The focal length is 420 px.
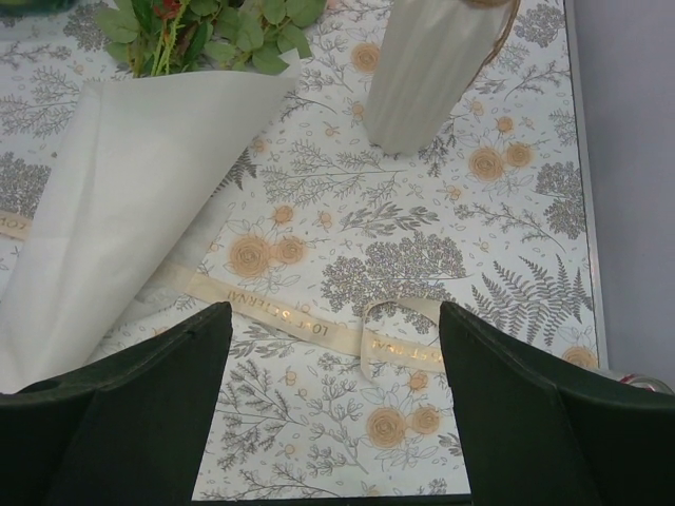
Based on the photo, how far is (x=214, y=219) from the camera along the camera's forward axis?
0.432m

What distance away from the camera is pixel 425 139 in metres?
0.428

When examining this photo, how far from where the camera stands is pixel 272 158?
0.447m

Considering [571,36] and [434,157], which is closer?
[434,157]

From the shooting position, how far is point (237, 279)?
0.423m

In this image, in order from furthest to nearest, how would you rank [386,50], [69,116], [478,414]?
1. [69,116]
2. [386,50]
3. [478,414]

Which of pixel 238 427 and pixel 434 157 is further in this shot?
pixel 434 157

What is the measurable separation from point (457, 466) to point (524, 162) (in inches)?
13.16

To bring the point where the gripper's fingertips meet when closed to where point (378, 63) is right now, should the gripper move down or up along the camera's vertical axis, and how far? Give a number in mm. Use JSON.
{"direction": "up", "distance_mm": 188}

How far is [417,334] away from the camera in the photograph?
1.403 ft

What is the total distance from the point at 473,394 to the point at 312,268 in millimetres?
327

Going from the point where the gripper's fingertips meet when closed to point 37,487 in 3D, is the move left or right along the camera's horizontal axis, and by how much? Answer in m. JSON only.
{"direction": "left", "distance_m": 0.042}

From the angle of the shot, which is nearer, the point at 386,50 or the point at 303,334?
the point at 386,50

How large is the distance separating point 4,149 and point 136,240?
21.1cm

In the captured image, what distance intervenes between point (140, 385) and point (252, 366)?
1.122 ft

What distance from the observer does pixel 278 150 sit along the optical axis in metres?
0.449

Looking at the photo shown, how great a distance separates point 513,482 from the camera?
0.086 m

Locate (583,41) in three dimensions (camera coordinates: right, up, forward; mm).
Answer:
(313, 275, 521)

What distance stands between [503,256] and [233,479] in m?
0.355

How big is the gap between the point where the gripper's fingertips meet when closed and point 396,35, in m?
0.245

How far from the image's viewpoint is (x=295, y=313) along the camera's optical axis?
40.6cm

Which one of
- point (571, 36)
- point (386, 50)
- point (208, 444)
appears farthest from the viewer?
point (571, 36)

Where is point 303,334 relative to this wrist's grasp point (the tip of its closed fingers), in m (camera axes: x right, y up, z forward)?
(-0.032, -0.056, 0.255)

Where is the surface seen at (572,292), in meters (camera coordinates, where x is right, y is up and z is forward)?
(0.255, -0.038, 0.447)

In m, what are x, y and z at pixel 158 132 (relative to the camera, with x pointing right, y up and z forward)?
(-0.154, 0.108, 0.354)

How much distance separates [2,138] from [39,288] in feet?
0.650

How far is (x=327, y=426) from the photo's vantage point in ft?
1.334
